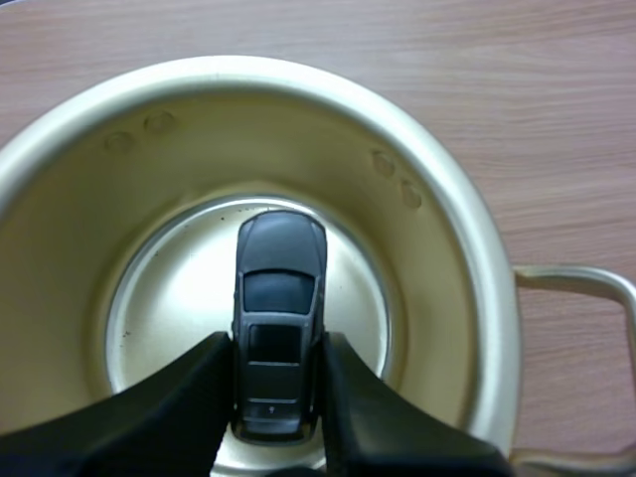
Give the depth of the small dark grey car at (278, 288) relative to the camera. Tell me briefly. The camera is 103mm from the small dark grey car at (278, 288).
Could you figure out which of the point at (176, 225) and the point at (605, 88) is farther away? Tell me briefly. That would be the point at (605, 88).
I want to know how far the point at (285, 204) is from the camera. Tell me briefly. Roughly 183mm.
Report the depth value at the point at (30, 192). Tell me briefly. 119mm, roughly.
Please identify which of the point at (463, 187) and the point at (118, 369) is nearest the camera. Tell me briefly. The point at (463, 187).
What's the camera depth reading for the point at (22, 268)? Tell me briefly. Looks like 127mm.
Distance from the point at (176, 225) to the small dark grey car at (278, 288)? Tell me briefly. Looks like 97mm.
